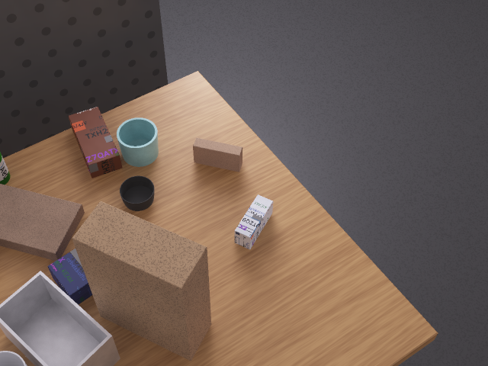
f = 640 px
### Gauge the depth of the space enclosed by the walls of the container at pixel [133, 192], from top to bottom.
2.5 centimetres

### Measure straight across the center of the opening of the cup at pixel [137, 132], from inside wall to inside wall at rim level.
6.8 centimetres

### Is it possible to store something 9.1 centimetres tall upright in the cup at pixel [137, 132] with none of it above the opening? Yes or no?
no

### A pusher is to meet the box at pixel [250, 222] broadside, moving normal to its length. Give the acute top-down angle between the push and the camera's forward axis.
62 deg

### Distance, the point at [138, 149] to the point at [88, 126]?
12.8 centimetres

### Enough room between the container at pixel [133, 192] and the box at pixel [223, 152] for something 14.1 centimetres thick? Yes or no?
no

